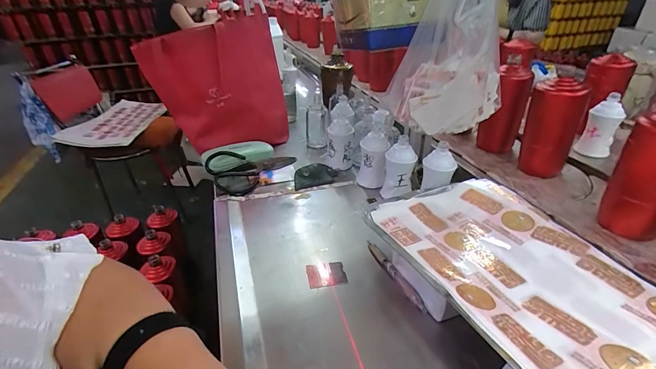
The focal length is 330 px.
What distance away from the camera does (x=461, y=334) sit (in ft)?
1.236

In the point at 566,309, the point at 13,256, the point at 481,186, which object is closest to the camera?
the point at 13,256

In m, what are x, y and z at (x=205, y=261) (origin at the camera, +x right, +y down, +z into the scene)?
(-0.540, 0.339, 1.476)

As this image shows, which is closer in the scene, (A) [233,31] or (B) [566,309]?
(B) [566,309]

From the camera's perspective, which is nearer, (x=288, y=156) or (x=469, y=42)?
(x=469, y=42)

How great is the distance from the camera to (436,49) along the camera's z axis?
49.0cm

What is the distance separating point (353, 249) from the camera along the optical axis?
508 mm

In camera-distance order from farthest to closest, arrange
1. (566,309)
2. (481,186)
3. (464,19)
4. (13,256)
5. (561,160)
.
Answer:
(561,160) > (481,186) > (464,19) > (566,309) > (13,256)

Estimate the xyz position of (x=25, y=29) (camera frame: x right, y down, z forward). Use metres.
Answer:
(-1.854, -0.954, 2.050)

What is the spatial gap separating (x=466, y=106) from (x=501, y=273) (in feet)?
0.872

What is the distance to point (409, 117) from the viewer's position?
0.540 m

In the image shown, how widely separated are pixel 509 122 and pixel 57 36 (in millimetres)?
2635

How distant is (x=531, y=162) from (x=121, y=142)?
131.8cm

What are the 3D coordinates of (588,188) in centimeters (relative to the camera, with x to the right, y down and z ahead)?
(46.5, 0.6, 59.5)

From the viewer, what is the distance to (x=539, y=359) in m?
0.290

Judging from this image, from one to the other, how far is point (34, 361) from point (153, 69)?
1.947 feet

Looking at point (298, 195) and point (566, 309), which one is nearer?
point (566, 309)

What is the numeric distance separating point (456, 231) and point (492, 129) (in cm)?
36.2

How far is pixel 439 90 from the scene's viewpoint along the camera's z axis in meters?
0.502

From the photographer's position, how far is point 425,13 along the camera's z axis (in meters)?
0.467

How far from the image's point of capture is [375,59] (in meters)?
1.060

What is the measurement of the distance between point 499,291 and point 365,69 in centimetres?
89.3

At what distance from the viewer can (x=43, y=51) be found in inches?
74.66
